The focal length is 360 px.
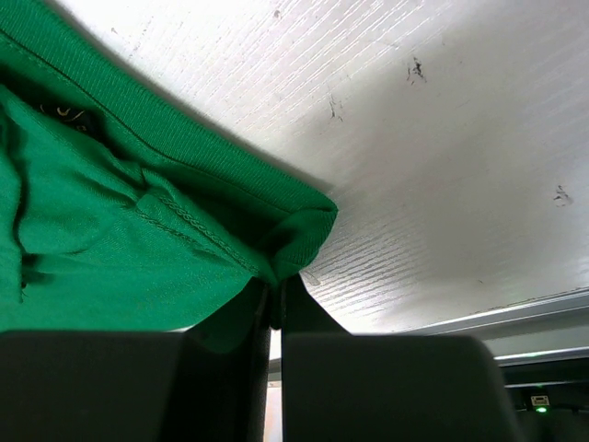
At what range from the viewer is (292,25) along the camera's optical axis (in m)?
0.078

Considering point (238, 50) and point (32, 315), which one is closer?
point (238, 50)

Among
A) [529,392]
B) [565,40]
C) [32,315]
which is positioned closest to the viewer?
[565,40]

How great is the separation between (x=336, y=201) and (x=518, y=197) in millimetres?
52

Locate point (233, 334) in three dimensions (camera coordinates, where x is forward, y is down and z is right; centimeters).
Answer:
(7.5, 2.3, -1.3)

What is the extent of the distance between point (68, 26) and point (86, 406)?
0.312 feet

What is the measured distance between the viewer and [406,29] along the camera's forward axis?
7.5 centimetres

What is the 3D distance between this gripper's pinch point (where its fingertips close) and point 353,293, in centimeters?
3.5

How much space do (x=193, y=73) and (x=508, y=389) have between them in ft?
0.634

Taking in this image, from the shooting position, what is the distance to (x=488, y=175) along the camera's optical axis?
3.86 inches

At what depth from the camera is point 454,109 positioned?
0.282 ft

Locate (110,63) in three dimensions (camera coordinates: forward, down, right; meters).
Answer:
(0.094, -0.043, -0.048)

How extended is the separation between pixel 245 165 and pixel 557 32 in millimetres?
80

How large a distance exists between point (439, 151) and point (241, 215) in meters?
0.066

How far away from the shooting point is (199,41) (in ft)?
0.279

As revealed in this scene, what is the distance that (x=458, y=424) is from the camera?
0.029 meters

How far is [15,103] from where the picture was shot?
0.102 m

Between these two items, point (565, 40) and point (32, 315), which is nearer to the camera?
point (565, 40)

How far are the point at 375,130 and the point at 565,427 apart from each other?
161 millimetres

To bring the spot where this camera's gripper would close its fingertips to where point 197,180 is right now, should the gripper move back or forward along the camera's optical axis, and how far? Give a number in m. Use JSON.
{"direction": "back", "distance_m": 0.032}

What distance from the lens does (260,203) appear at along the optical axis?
119mm

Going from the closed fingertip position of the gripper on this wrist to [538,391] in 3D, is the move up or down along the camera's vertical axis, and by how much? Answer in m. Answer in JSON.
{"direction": "down", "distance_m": 0.062}

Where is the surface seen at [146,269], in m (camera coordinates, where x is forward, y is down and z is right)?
(0.152, 0.018, -0.063)

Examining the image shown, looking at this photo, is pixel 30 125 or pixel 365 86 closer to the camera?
pixel 365 86

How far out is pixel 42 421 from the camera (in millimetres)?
29

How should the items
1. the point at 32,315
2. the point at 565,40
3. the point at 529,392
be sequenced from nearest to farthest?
1. the point at 565,40
2. the point at 529,392
3. the point at 32,315

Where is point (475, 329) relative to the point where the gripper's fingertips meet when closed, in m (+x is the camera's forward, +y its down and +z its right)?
(0.012, 0.030, 0.088)
